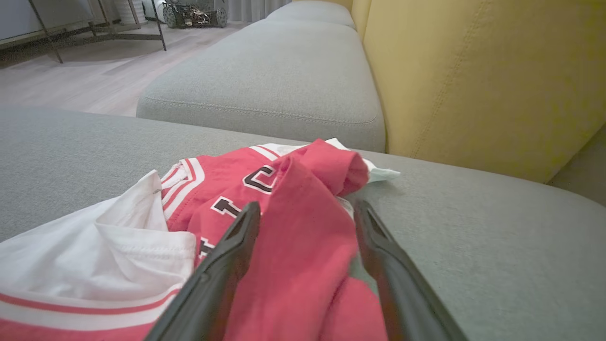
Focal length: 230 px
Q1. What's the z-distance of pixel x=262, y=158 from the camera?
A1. approximately 251 mm

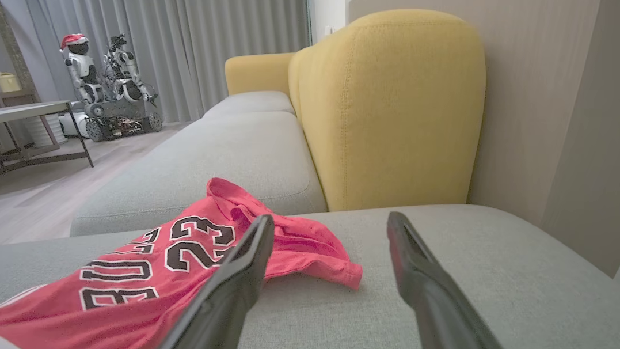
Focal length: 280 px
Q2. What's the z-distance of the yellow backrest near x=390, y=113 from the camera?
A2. approximately 523 mm

